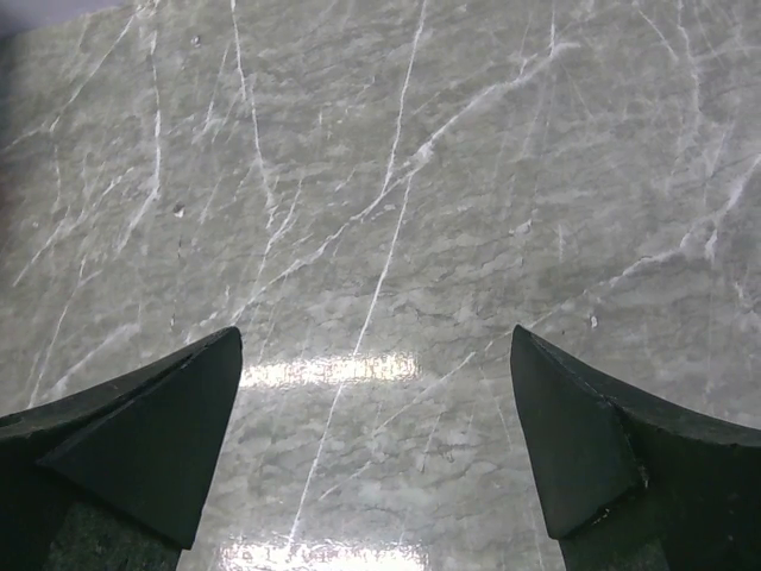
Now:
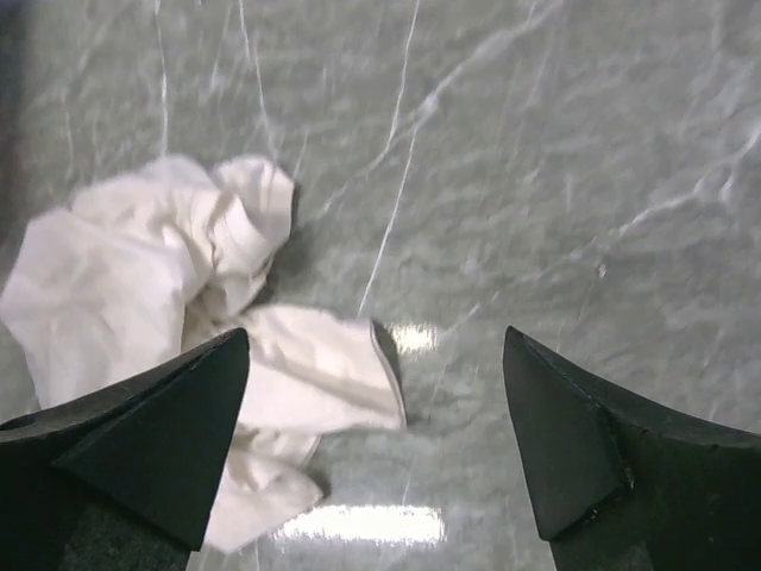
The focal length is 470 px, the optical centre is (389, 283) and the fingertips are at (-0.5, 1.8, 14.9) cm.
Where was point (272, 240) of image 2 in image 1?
[265, 282]
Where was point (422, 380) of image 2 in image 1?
[416, 428]
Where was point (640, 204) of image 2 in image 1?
[629, 256]
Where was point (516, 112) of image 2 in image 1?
[509, 163]
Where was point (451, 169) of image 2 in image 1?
[445, 217]
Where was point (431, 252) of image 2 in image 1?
[425, 299]
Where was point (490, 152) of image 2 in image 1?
[484, 201]
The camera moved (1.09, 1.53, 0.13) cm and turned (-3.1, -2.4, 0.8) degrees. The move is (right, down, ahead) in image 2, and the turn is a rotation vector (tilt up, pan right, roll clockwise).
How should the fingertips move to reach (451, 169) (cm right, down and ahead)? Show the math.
Same point in image 1: (445, 217)
Lens distortion: small, but the parallax is too slight for a reliable depth
Depth by eye ~ 35.6 cm
Right of the camera = (x - centre x) * depth / focal length = (451 - 389) * 35.6 / 470 = 4.7 cm
Down from the camera = (y - centre y) * depth / focal length = (169 - 283) * 35.6 / 470 = -8.6 cm
From the fingertips = (right, down, depth) - fingertips = (4.7, -8.6, 35.6) - (-0.5, 1.8, 14.9) = (5.2, -10.4, 20.7) cm
Would closing now pinch that exact spot? no
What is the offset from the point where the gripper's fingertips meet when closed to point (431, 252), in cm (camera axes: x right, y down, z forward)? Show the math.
Same point in image 1: (425, 299)
Lens distortion: small
Corrected for the turn = (425, 299) rotated by (3.1, 2.4, -0.8) degrees = (445, 273)
Shift in y = 273 - 252 = 21 px
Pixels from centre = 273 - 283 = -10 px
Depth = (focal length * move down - pixels from centre * move ahead) / shift = (470 * 1.53 - (-10) * 0.13) / 21 = (719.1 - (-1.3)) / 21 = 720.4 / 21 = 34.3 cm
Right of the camera = (x - centre x) * depth / focal length = (431 - 389) * 34.3 / 470 = 3.1 cm
Down from the camera = (y - centre y) * depth / focal length = (252 - 283) * 34.3 / 470 = -2.3 cm
From the fingertips = (right, down, depth) - fingertips = (3.1, -2.3, 34.3) - (-0.5, 1.8, 14.9) = (3.6, -4.1, 19.4) cm
Would closing now pinch that exact spot? no
